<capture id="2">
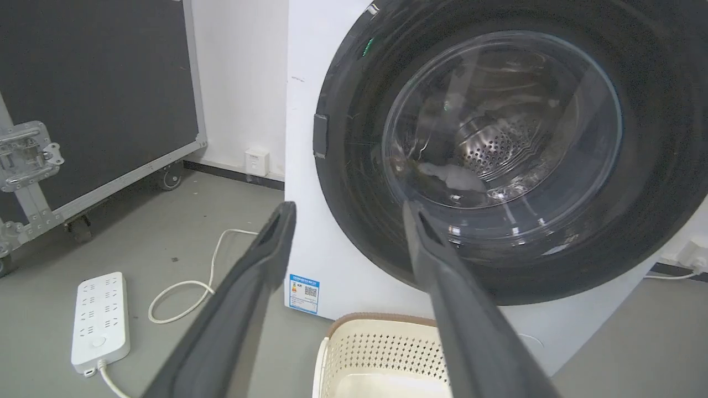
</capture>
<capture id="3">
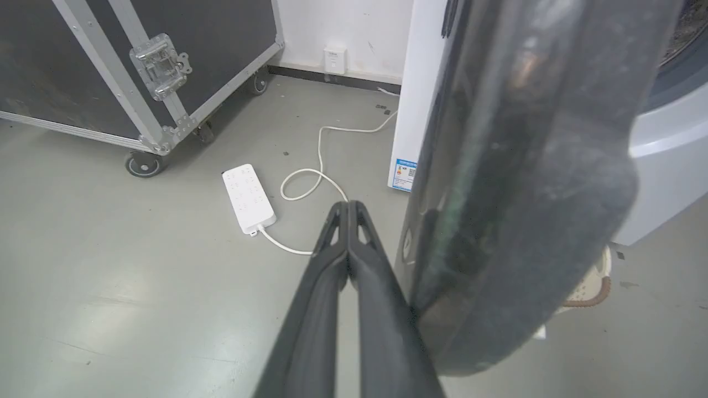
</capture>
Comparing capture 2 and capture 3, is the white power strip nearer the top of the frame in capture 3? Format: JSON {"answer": "yes"}
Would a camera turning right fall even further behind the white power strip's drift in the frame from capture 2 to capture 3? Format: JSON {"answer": "no"}
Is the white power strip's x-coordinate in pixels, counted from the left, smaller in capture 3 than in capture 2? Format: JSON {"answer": "no"}
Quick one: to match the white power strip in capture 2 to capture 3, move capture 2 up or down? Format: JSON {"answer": "up"}
